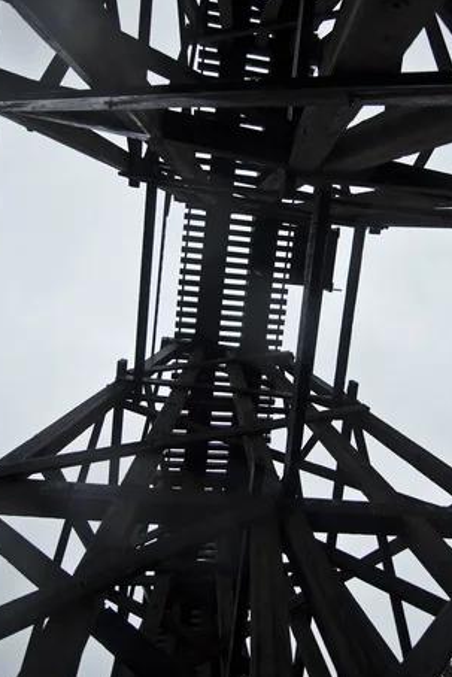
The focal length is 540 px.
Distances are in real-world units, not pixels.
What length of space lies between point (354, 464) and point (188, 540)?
6.08 ft

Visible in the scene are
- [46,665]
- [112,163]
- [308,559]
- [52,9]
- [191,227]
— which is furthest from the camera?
[191,227]

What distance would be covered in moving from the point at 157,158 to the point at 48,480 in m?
3.24

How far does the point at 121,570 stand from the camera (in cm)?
296

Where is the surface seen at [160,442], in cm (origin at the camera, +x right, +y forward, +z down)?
(-55, 468, 87)

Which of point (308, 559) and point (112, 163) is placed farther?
point (112, 163)

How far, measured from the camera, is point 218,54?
719cm

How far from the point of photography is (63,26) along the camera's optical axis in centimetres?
196

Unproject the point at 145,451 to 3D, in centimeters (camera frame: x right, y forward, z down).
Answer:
(-66, 458, 92)

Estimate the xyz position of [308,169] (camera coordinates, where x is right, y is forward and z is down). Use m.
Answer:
(0.53, 3.39, -1.09)

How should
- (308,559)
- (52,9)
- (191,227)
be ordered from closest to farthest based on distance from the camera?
1. (52,9)
2. (308,559)
3. (191,227)

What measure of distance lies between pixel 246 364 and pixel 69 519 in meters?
4.76

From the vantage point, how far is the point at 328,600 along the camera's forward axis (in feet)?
9.61

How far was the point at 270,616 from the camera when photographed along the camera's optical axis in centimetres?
291

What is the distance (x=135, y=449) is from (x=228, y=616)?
2.45 metres

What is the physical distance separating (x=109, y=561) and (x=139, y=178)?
3.56m

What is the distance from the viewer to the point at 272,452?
5.72m

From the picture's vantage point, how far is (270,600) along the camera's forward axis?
298 cm

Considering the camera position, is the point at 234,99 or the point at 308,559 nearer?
the point at 234,99

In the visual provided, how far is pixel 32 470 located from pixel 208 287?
5374mm

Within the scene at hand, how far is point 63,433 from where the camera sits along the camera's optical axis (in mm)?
4705

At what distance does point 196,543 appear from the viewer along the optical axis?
10.9 feet
